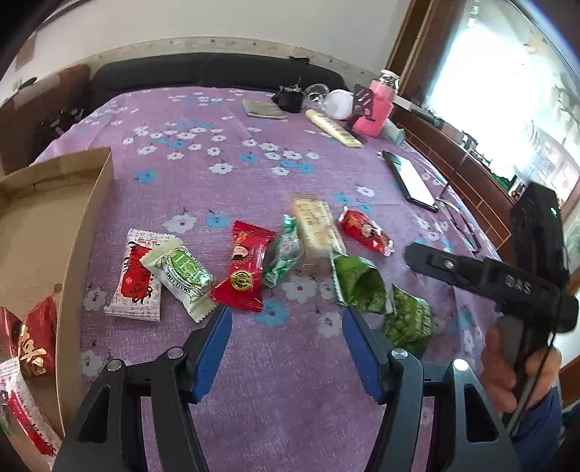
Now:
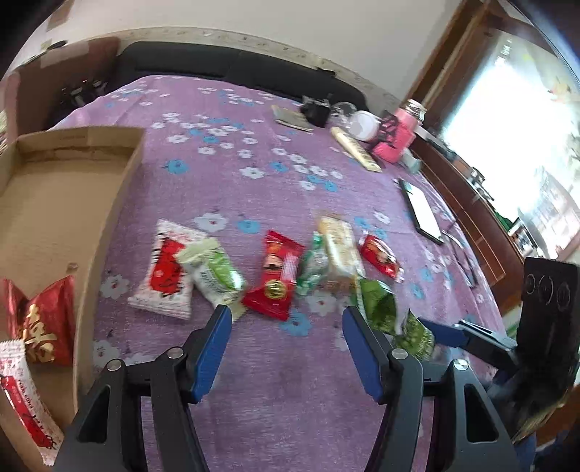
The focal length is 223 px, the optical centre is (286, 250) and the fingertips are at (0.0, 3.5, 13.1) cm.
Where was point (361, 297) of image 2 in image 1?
[336, 277]
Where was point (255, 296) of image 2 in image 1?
[224, 290]
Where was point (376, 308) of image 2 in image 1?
[357, 286]
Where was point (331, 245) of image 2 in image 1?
[306, 227]
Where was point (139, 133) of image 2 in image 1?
[106, 152]
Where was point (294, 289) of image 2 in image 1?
[263, 277]
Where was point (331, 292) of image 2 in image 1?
[309, 275]
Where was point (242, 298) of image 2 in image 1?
[209, 293]
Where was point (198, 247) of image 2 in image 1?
[162, 248]
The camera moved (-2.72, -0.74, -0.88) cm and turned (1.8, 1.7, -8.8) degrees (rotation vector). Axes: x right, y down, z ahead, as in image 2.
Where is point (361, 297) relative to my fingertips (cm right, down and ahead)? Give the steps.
In image 1: (336, 277)
Lens distortion: small
Corrected for the turn = (336, 277) rotated by (-1.8, -1.7, 8.8) degrees = (324, 291)
Parallax in x = 324 - 361 = -37 px
Pixels from centre = 324 - 286 = 38 px
Depth = (focal length * move right - pixels from centre * move ahead) / parallax = (223 * (-2.72) - 38 * (-0.88)) / (-37) = (-606.56 - (-33.44)) / (-37) = -573.12 / (-37) = 15.5 cm
Right of the camera: about 5.5 cm
Down from the camera: about 3.5 cm
From the fingertips = (right, down, depth) - fingertips = (5.5, 3.5, 15.5) - (0.0, 3.5, 13.1) = (5.5, 0.0, 2.4) cm
Is that point where the fingertips would close? no
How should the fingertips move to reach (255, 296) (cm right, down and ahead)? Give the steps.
In image 1: (224, 290)
Lens distortion: small
Corrected for the turn = (224, 290) rotated by (-1.8, -1.7, 8.8) degrees = (210, 287)
Parallax in x = 210 - 255 = -45 px
Pixels from centre = 210 - 286 = -76 px
Depth = (focal length * move right - pixels from centre * move ahead) / parallax = (223 * (-2.72) - (-76) * (-0.88)) / (-45) = (-606.56 - 66.88) / (-45) = -673.44 / (-45) = 15.0 cm
Right of the camera = (x - centre x) * depth / focal length = (255 - 286) * 15.0 / 223 = -2.1 cm
Down from the camera = (y - centre y) * depth / focal length = (296 - 250) * 15.0 / 223 = 3.1 cm
From the fingertips = (right, down, depth) - fingertips = (-2.1, 3.1, 15.0) - (0.0, 3.5, 13.1) = (-2.1, -0.4, 1.9) cm
Is that point where the fingertips would close? no
